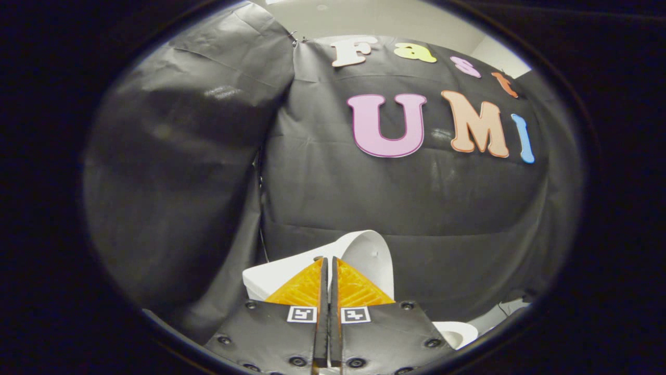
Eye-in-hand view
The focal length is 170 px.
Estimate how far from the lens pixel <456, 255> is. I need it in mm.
About 525 millimetres from the camera.
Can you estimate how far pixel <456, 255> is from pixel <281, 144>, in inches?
Just about 34.5 inches.
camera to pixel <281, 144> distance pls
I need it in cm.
62.3 centimetres.
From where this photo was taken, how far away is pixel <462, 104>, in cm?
Roughly 47.2 centimetres from the viewpoint.
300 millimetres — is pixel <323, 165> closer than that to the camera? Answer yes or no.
No.
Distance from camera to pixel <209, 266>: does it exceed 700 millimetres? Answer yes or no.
No.
